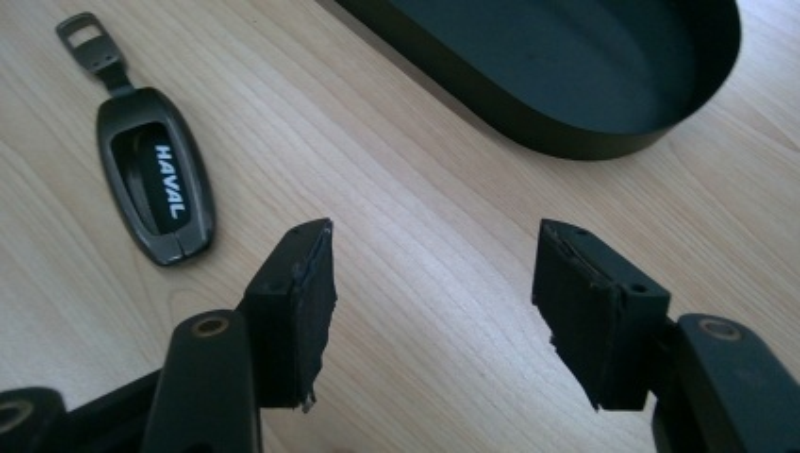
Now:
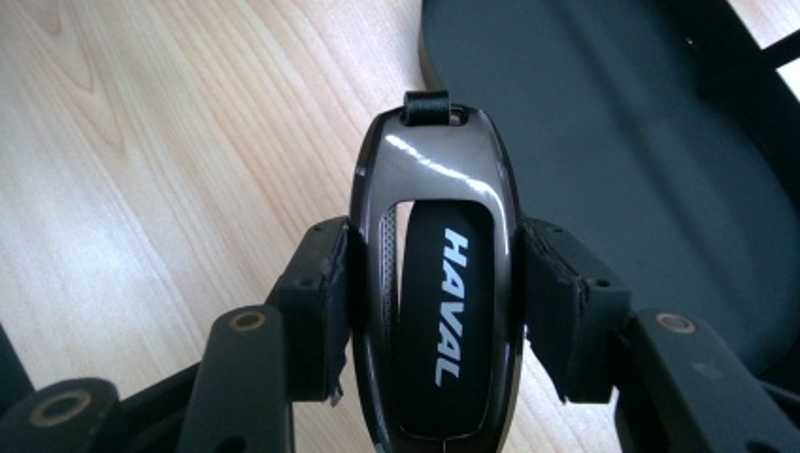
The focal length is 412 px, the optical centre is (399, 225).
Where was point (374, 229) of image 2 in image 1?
moved
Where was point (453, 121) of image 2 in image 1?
moved
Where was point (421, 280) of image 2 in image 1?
moved
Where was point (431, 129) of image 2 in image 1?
moved
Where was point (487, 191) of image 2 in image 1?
moved
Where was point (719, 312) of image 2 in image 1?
[617, 81]
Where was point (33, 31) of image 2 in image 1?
out of view
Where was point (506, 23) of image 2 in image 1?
out of view
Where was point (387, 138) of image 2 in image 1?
moved
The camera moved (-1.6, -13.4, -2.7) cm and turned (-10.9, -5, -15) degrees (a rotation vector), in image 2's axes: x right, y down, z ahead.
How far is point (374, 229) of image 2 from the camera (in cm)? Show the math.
Match in image 1: it moved, so can't triangulate
Estimated depth ~ 8.1 cm
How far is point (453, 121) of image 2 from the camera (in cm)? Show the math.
Match in image 1: it moved, so can't triangulate
Estimated depth ~ 8.2 cm
